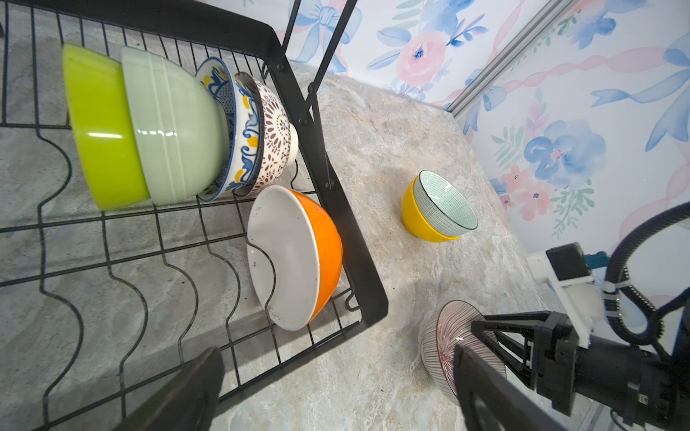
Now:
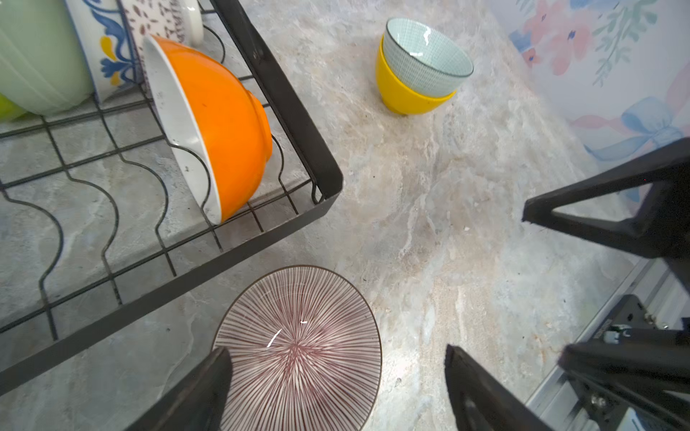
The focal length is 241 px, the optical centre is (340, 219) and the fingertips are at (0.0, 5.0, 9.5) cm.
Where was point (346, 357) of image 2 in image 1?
out of view
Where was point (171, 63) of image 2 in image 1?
[308, 218]
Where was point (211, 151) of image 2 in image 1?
[320, 293]
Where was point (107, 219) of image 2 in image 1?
[177, 300]
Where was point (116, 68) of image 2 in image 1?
[234, 186]
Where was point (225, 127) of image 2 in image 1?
[330, 270]
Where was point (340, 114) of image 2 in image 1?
[371, 228]
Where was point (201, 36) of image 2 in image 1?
[290, 164]
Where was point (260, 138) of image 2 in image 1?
[339, 269]
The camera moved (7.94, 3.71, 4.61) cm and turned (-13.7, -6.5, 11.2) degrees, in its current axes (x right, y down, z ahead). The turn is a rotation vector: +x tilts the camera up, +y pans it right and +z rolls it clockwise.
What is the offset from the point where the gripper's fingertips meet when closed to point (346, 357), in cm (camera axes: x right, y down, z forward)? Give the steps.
Same point in image 1: out of view, so can't triangulate
Estimated depth ~ 19.0 cm
Right of the camera ~ 0.5 cm
Down from the camera ~ 10.2 cm
Offset = (right, down, depth) - fingertips = (0.5, 10.2, 19.0) - (0.0, 5.0, 9.5) = (0.5, 5.2, 9.5) cm
If I closed now, would that point be between the fingertips? no
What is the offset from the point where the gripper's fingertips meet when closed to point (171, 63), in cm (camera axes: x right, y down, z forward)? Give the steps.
Same point in image 1: (308, 218)
Lens distortion: small
Without the rotation = (308, 218) rotated by (13.7, 6.5, -11.2) degrees = (330, 164)
Parallax in x = 330 - 171 = 159 px
Pixels from centre = 330 - 340 = -10 px
Depth = (focal length * move right - pixels from centre * move ahead) / parallax = (241 * 7.94 - (-10) * 4.61) / 159 = (1913.54 - (-46.1)) / 159 = 1959.64 / 159 = 12.3 cm
Right of the camera ~ -8.6 cm
Down from the camera ~ -7.5 cm
Offset = (right, down, depth) - fingertips = (-8.6, -7.5, 12.3) - (0.0, 5.0, 9.5) = (-8.6, -12.5, 2.8) cm
If I closed now, would that point be between the fingertips? no
